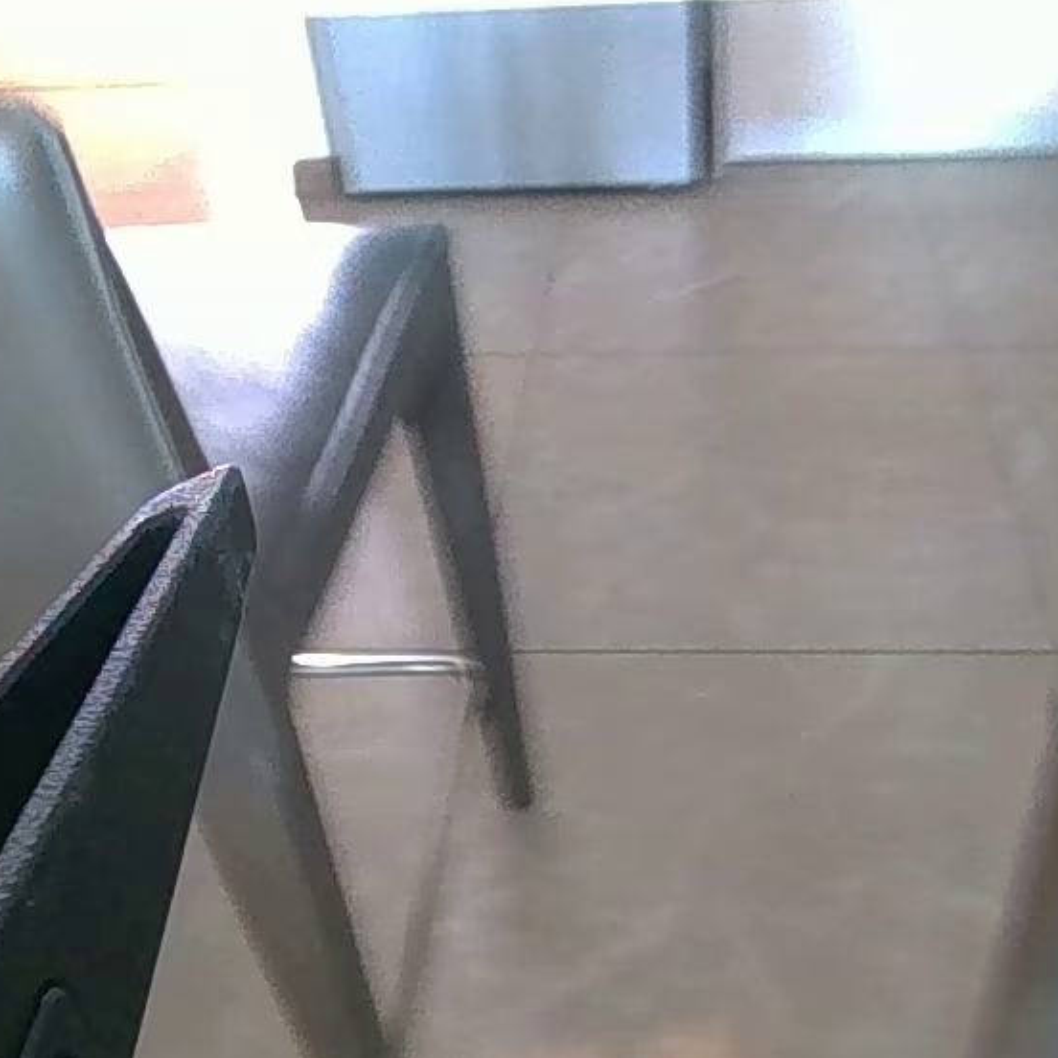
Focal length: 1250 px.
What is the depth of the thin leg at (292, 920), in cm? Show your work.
True span ≈ 4.3 cm
Opposite edges: (245, 934), (345, 906)
Span in the image = √((345 − 245)² + (934 − 906)²) = 104 px
Distance from the camera = focal length × true span / span in the image = 1250 × 4.3 / 104 = 51.7 cm
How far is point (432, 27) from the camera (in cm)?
192.1
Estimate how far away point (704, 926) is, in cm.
99.6
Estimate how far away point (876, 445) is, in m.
1.490
